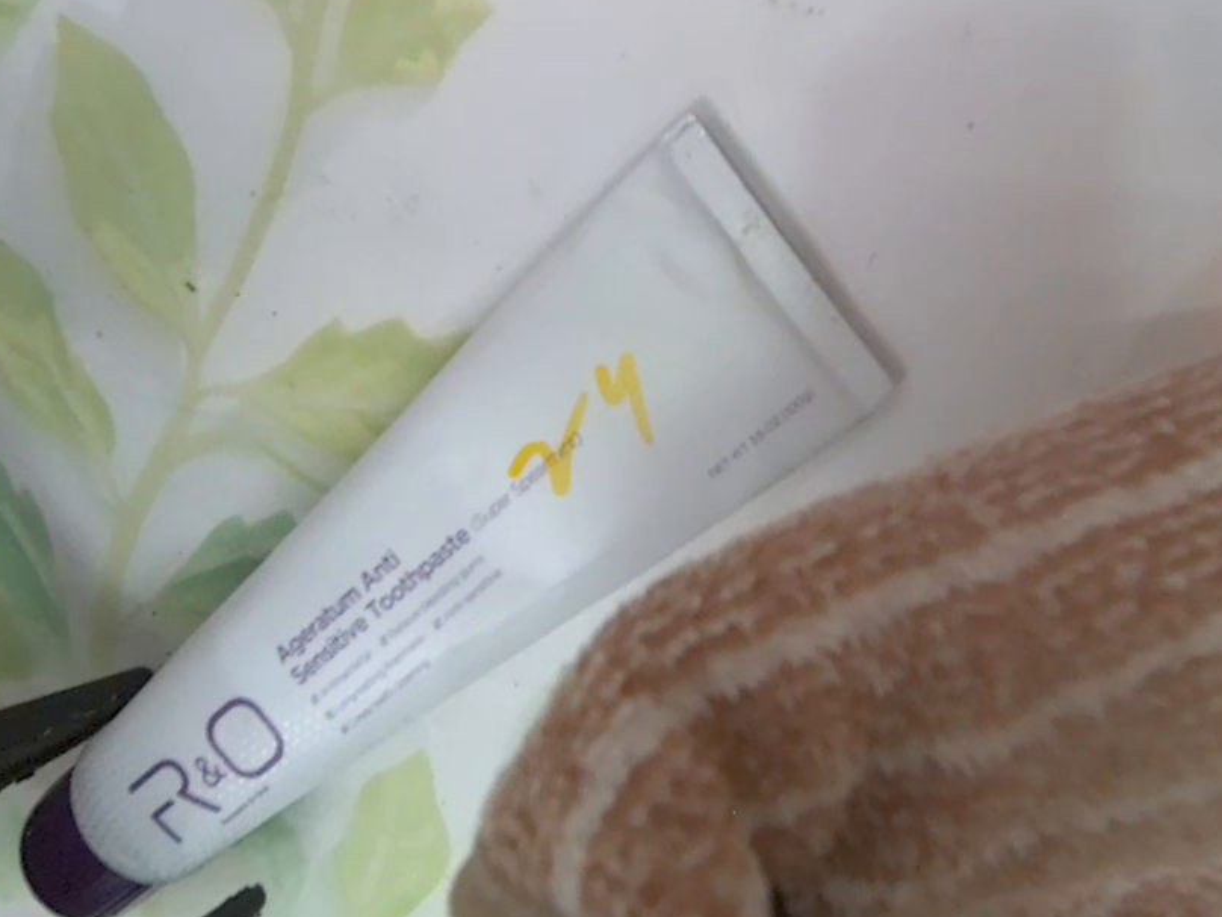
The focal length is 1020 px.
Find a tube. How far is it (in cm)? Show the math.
Position in the image: (667, 368)
Edge pixels: (22, 845), (798, 249)
Span in pixels = √((798 - 22)² + (845 - 249)²) = 978 px
Actual span ≈ 16.7 cm
Distance from the camera = focal length × actual span / span in pixels = 1020 × 16.7 / 978 = 17.4 cm
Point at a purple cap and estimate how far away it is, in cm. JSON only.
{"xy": [83, 892], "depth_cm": 17.7}
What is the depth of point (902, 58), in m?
0.142
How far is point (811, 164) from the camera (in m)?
0.149
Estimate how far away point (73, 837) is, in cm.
17.7
